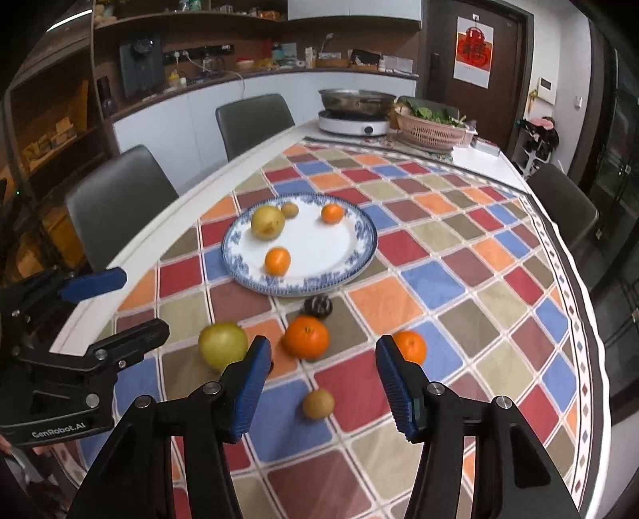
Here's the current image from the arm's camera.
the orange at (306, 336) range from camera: 21cm.
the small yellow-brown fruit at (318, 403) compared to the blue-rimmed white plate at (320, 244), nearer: The small yellow-brown fruit.
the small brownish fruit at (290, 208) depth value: 37cm.
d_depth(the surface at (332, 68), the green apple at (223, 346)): 119cm.
